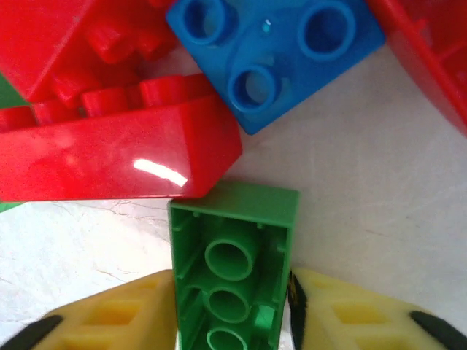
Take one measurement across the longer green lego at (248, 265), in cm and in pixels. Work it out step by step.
Physical size ~ 3.2 cm
Opposite edges: (174, 265), (289, 265)
Size in pixels = 289 - 174 = 115 px
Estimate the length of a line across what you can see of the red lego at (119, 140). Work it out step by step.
Physical size ~ 2.5 cm
Opposite edges: (118, 87), (121, 198)
Size in pixels = sqrt((121 - 118)**2 + (198 - 87)**2) = 111 px
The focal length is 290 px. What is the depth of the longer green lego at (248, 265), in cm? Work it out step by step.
Distance from the camera = focal length * physical size / size in pixels = 290 * 3.2 / 115 = 8.1 cm
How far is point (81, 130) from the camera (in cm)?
6.3
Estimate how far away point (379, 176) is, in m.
0.08
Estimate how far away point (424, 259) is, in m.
0.08
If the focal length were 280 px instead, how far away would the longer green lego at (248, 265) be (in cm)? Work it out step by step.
Distance from the camera = focal length * physical size / size in pixels = 280 * 3.2 / 115 = 7.8 cm
